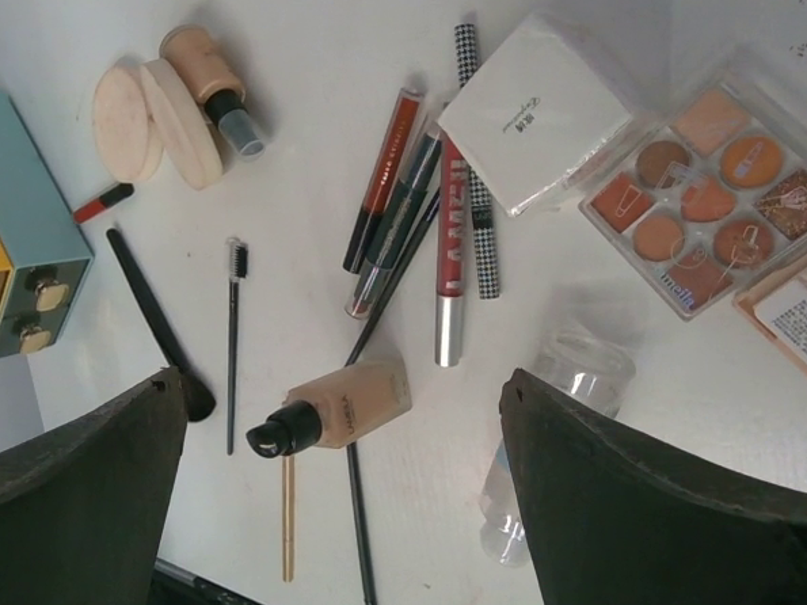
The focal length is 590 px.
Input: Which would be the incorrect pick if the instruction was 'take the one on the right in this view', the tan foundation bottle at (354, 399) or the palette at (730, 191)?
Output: The tan foundation bottle
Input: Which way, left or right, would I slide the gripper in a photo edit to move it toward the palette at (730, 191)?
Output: Right
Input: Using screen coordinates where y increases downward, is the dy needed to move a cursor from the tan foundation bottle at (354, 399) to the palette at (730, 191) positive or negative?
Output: Negative
